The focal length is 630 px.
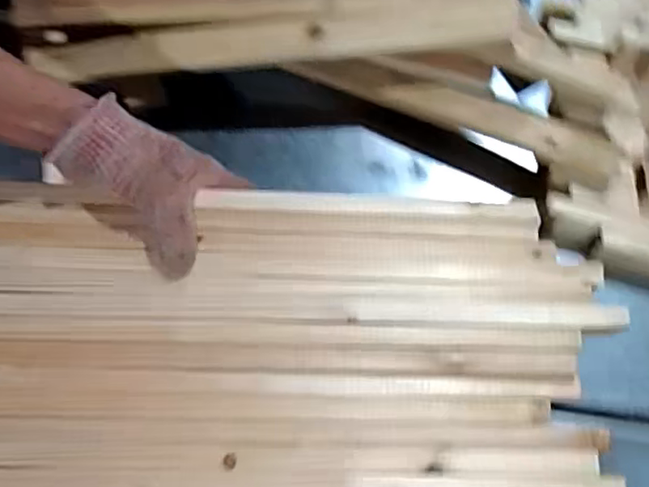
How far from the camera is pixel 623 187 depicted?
0.58 m

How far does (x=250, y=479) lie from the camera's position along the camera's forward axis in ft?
1.43

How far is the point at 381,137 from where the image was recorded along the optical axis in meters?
0.67

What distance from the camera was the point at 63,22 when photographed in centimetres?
64.6

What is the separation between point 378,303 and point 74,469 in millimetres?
231

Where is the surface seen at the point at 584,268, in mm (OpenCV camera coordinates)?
(199, 20, 472)

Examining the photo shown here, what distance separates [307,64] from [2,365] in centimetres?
38.4

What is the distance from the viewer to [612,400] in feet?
1.81

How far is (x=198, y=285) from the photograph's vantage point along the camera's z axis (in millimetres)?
471

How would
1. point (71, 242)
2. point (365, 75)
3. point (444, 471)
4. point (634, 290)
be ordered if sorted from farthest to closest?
point (365, 75)
point (634, 290)
point (71, 242)
point (444, 471)

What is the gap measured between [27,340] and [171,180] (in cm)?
14.8

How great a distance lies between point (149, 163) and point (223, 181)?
6.3 cm

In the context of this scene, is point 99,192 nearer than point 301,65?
Yes

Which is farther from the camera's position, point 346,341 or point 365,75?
point 365,75

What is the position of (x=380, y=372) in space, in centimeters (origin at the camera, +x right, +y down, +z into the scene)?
(4.0, 9.0, 44.7)

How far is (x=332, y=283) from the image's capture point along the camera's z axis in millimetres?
471

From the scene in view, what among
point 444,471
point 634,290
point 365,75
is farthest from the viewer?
point 365,75

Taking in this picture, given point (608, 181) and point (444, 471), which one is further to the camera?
point (608, 181)

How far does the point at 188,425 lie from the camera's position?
44.7cm

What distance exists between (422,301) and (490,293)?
5.2cm

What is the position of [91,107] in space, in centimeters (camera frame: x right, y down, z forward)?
(-16.4, -9.7, 46.1)

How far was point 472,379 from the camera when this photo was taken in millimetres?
443

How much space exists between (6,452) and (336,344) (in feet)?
0.75
